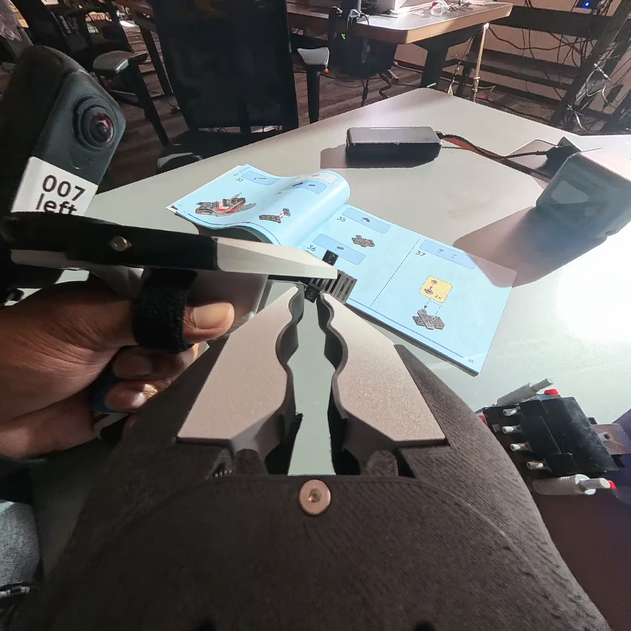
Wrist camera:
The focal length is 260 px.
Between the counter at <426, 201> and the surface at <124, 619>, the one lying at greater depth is the counter at <426, 201>.
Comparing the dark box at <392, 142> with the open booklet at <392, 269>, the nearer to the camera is the open booklet.
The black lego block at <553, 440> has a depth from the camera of 0.122m.
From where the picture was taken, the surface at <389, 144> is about 0.366m away.
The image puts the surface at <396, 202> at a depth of 0.324m.
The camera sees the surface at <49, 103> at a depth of 0.125m.
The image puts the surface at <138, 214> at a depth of 0.314m.
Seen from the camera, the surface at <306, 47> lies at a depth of 1.074m.
